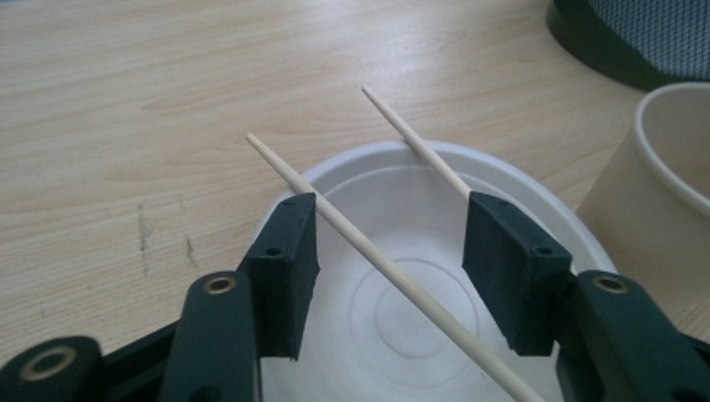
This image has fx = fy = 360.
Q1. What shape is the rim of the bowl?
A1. Round.

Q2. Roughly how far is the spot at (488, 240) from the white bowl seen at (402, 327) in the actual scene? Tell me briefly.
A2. About 8.5 centimeters, straight-line.

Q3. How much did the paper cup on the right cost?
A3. The photo doesn't show what the cup cost, so I can't tell.

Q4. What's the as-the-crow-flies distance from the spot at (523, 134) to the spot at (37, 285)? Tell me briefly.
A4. It comes to 27.8 centimeters.

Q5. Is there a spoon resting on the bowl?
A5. No, there is no spoon on the bowl.

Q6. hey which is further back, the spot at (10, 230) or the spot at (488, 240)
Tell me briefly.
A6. That would be the spot at (10, 230).

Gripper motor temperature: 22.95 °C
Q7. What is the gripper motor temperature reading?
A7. The gripper motor temperature reads 22.95 °C.

